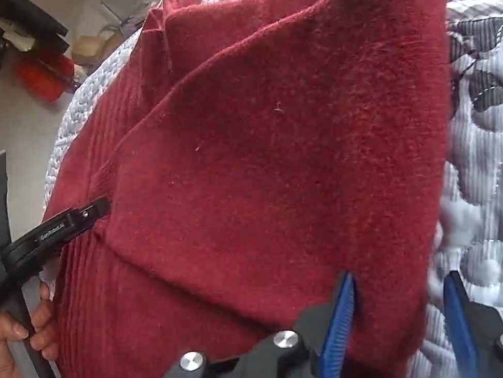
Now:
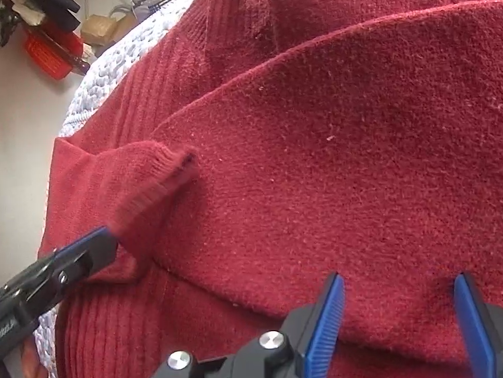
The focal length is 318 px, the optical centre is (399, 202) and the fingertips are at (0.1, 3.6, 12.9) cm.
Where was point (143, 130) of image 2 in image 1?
[107, 153]
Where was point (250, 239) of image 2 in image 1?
[157, 227]
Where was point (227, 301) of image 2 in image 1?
[145, 272]
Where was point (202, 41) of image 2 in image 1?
[139, 77]
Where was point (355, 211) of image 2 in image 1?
[209, 201]
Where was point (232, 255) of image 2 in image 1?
[147, 238]
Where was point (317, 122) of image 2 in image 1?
[192, 138]
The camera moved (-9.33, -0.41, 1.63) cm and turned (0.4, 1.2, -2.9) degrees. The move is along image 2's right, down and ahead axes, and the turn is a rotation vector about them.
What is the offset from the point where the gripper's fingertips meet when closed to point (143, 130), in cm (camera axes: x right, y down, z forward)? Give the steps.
Same point in image 1: (107, 153)
Lens distortion: too large to triangulate
Estimated depth ≈ 21.2 cm
Right of the camera ≈ -23.1 cm
Down from the camera ≈ -6.5 cm
From the fingertips = (right, down, depth) − fingertips = (-23.1, -6.5, 21.2) − (0.1, 3.6, 12.9) = (-23.2, -10.1, 8.3) cm
Between the fingers? no
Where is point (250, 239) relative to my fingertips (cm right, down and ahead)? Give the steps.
Same point in image 1: (157, 227)
Lens distortion: too large to triangulate
Estimated depth ≈ 14.9 cm
Right of the camera ≈ -7.6 cm
Down from the camera ≈ 1.9 cm
From the fingertips = (right, down, depth) − fingertips = (-7.6, 1.9, 14.9) − (0.1, 3.6, 12.9) = (-7.7, -1.7, 2.0) cm
Between the fingers? no
